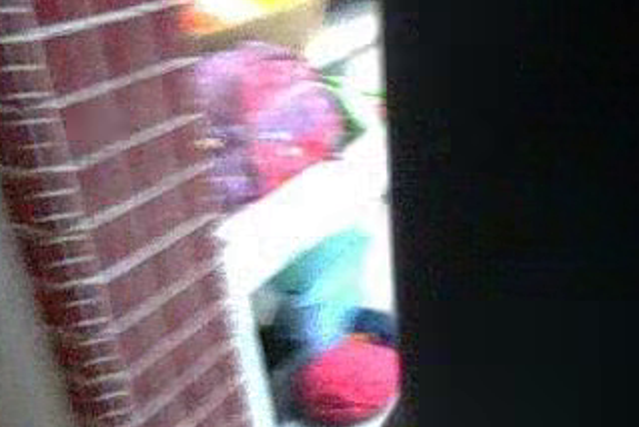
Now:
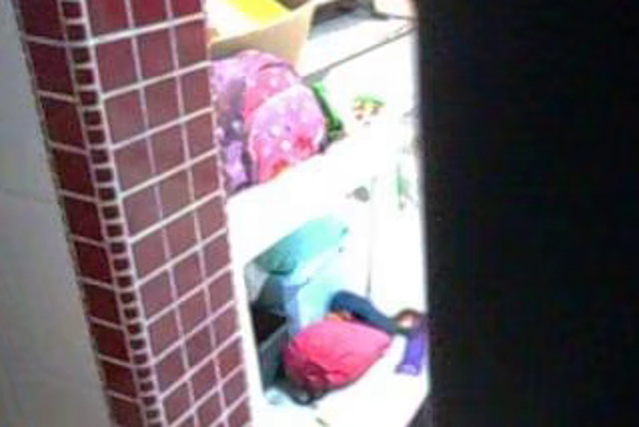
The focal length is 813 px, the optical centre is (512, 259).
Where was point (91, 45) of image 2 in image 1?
[33, 38]
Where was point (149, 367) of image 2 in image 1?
out of view
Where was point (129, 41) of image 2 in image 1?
[85, 32]
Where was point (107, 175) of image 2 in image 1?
[64, 201]
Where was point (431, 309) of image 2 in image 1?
on the gripper
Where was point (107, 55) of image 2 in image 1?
[56, 50]
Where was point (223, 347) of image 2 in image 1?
[224, 393]
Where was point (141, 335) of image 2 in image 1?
[119, 391]
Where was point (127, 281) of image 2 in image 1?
[98, 328]
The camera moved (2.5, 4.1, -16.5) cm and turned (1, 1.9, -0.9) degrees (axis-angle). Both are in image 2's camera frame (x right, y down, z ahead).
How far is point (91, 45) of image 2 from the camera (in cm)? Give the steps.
In image 1: (33, 38)
Lens distortion: small
Without the rotation = (33, 38) rotated by (-1, -1.9, 0.9) degrees = (2, 41)
Shift in x = 2 - 91 = -89 px
Pixels from centre = 2 - 512 = -510 px
Depth = (focal length * move right - pixels from centre * move ahead) / shift = (813 * 2.5 - (-510) * (-16.5)) / (-89) = (2032.5 - 8415) / (-89) = -6382.5 / (-89) = 71.7 cm
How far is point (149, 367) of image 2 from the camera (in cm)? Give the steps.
In image 1: out of view, so can't triangulate
Depth: about 88.6 cm
